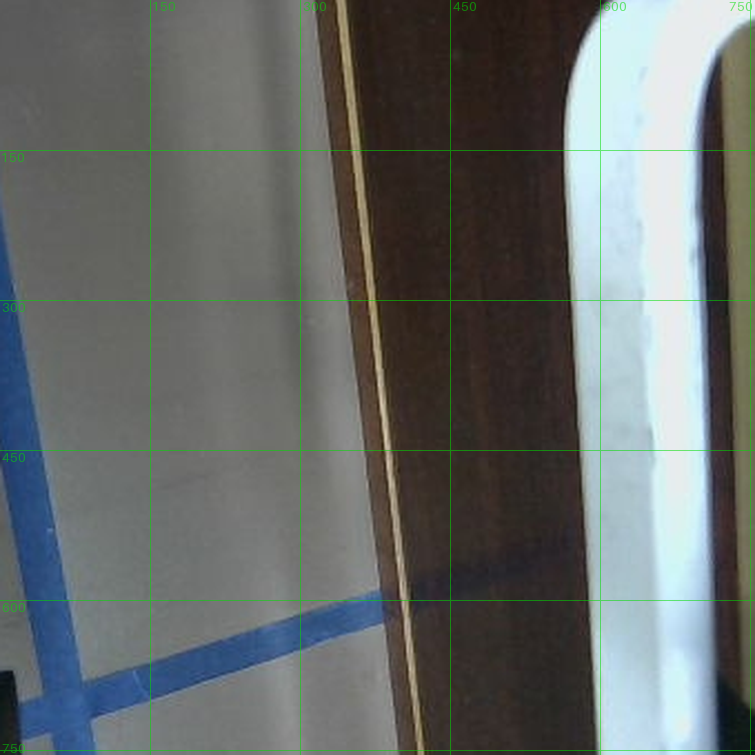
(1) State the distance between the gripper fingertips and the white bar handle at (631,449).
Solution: 2.7 inches
